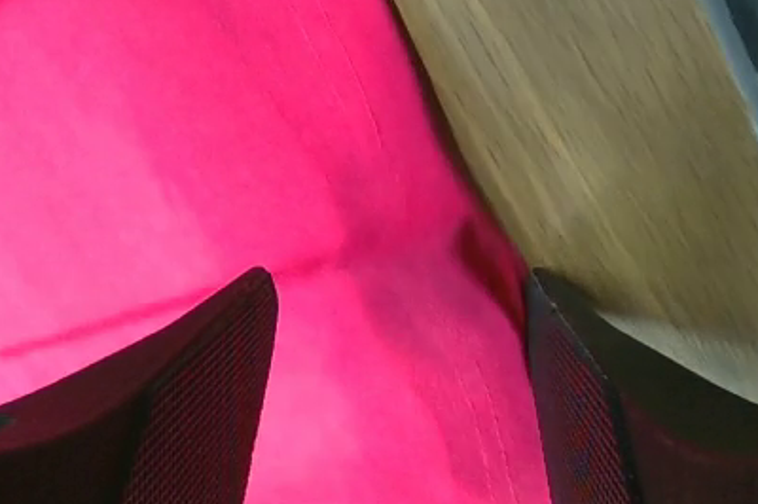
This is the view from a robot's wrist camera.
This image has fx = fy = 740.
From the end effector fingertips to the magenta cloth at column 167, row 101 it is 3.2 in.
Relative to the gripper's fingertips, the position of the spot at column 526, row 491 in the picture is lower.
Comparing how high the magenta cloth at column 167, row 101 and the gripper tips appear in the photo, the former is higher.
